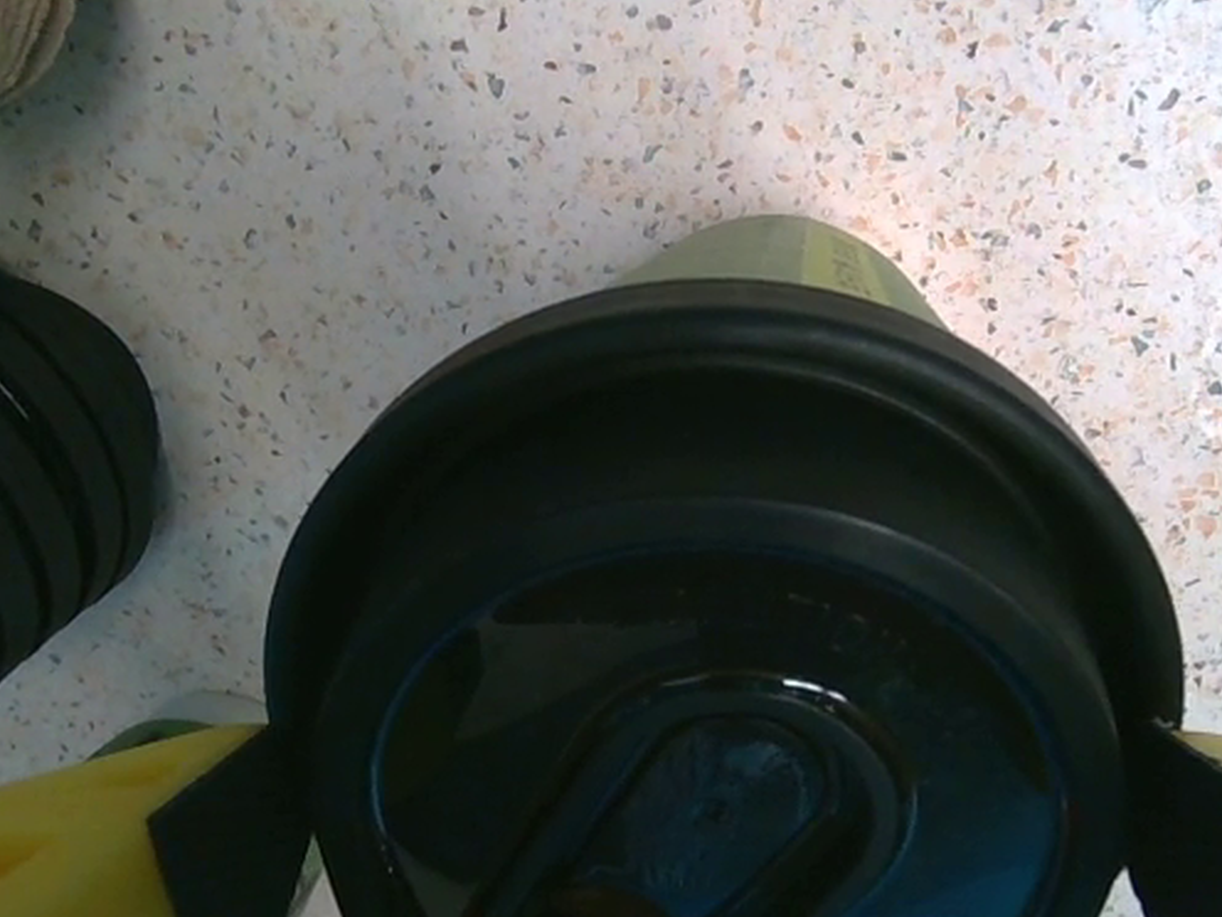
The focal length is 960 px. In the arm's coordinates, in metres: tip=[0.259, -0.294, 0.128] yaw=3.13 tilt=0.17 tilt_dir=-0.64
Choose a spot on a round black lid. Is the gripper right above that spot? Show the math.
Round black lid: pixel (725, 671)
Where the gripper would land: (712, 777)
Gap right in the picture ≈ 0.003 m
Gap up in the picture ≈ 0.019 m
Picture right, in the arm's axes = (cos(yaw), sin(yaw)) = (cos(3.13), sin(3.13)) = (-1.000, 0.012)
Picture up, in the arm's axes = (-sin(yaw), cos(yaw)) = (-0.012, -1.000)
Move = gap right × picture right + gap up × picture up = 0.003 × (-1.000, 0.012) + 0.019 × (-0.012, -1.000) = (-0.003, -0.019) m
Goal = tip + move = (0.259, -0.294) + (-0.003, -0.019) = (0.256, -0.313) m
Length of the move = √((-0.003)² + (-0.019)²) = 0.019 m
Lined up (within 0.02 m)? 0.019 < 0.02, so yes
